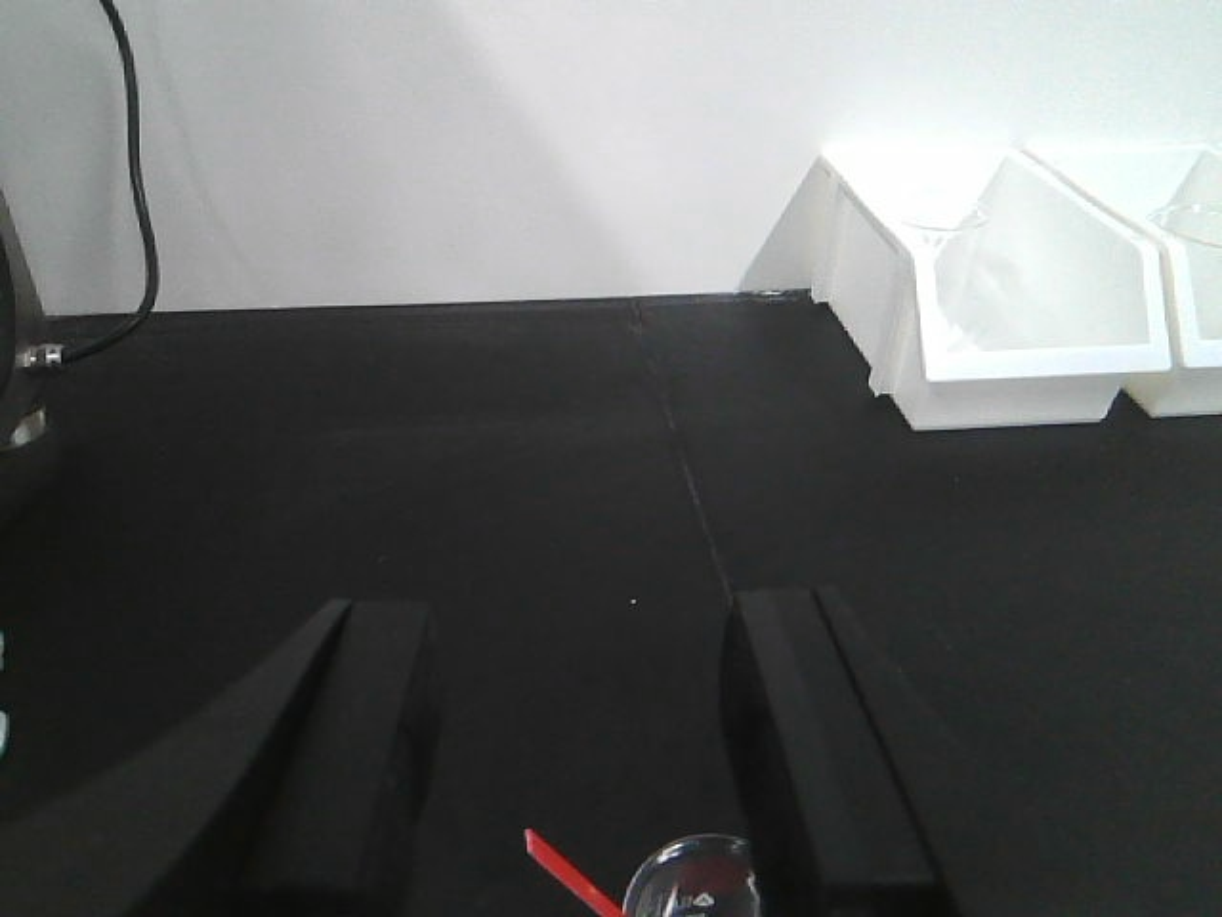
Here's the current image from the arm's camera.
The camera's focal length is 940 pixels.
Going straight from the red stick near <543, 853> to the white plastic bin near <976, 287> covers 597 mm.
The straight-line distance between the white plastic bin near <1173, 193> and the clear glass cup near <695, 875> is 698 mm.
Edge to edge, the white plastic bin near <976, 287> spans 238 mm.
